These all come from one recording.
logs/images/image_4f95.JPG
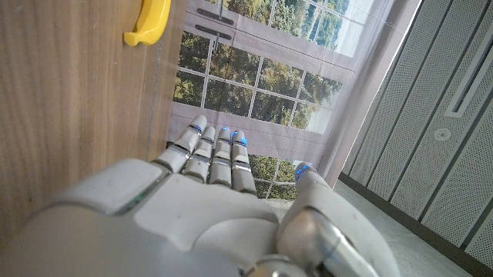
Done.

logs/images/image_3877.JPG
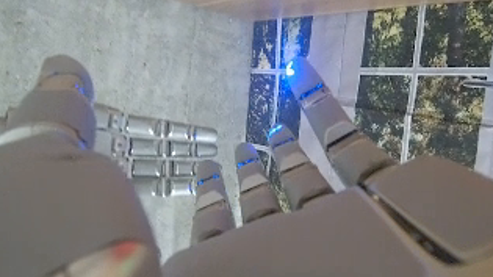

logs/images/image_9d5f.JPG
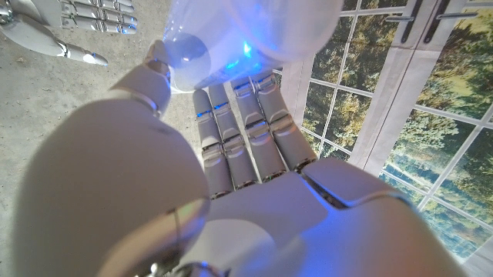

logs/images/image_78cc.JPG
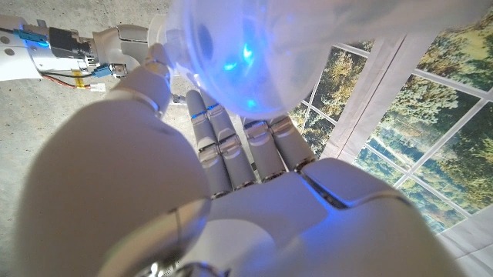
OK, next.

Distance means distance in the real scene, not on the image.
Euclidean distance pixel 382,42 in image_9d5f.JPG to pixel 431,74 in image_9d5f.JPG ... 13.7cm.
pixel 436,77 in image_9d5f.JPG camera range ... 40.5cm.
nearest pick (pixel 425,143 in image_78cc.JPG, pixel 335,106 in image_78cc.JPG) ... Pixel 425,143 in image_78cc.JPG.
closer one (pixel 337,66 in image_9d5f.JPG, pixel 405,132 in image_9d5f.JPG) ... Pixel 405,132 in image_9d5f.JPG.
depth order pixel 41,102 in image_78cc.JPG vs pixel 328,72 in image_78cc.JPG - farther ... Pixel 41,102 in image_78cc.JPG.
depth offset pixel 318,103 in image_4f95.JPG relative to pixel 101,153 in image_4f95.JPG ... 56.2cm.
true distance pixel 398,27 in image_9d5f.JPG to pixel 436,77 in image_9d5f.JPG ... 14.4cm.
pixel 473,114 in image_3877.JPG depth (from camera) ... 52.7cm.
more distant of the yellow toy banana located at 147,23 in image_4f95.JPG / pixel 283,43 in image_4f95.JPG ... Pixel 283,43 in image_4f95.JPG.
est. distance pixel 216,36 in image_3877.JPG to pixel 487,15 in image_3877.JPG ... 60.0cm.
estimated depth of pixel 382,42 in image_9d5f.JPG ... 46.9cm.
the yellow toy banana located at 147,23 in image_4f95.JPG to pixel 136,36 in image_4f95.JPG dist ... 3.5cm.
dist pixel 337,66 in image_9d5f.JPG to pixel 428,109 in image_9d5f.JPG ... 26.5cm.
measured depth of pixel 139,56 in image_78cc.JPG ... 31.4cm.
